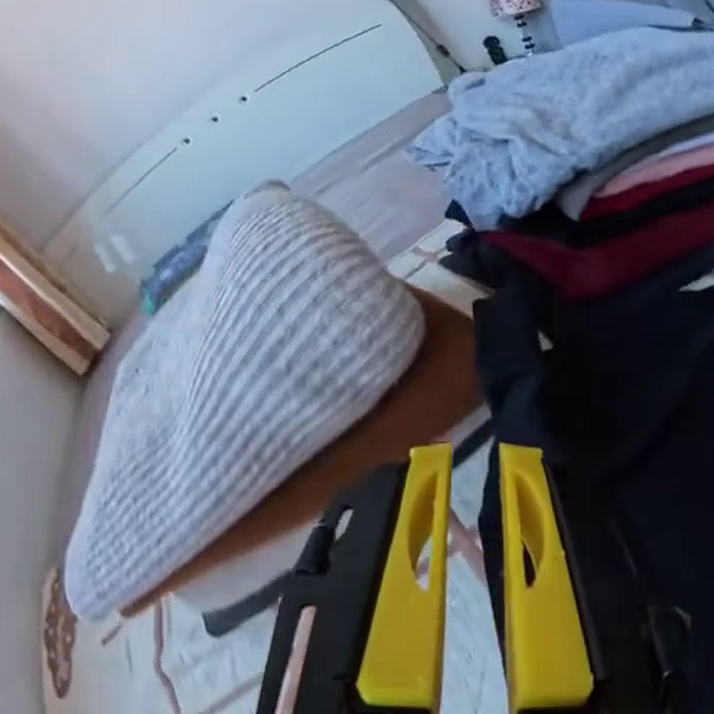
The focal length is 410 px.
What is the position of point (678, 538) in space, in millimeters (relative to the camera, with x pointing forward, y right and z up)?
(230, 255, -136)

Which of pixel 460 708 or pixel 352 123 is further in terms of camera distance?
pixel 352 123

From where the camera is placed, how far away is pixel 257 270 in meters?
0.308

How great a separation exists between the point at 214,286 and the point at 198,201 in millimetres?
2069

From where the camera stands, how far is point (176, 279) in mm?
1801

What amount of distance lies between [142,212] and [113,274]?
0.364 meters

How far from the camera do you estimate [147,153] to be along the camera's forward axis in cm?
194.3

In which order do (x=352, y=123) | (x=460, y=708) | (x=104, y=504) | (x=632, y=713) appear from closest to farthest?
(x=632, y=713) < (x=460, y=708) < (x=104, y=504) < (x=352, y=123)

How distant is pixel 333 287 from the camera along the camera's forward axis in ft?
0.944

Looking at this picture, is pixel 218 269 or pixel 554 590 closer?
pixel 554 590

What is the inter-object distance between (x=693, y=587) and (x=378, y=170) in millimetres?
1528

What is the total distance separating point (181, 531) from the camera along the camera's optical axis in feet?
0.983

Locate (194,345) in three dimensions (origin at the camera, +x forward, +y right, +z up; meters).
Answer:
(0.348, -0.141, 0.014)

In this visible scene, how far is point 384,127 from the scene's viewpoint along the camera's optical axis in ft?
6.495

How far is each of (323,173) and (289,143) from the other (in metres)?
0.454

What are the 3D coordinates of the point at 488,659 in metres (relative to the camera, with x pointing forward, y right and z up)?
(0.265, 0.102, -0.255)

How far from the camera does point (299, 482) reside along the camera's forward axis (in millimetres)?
349

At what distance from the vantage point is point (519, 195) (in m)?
0.303

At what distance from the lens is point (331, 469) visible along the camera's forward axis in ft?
1.166

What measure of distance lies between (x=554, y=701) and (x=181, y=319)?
473 mm

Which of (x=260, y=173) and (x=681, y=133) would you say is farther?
(x=260, y=173)

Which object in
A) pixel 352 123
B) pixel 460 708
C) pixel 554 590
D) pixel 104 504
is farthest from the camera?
pixel 352 123

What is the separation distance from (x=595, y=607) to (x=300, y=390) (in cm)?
25.6
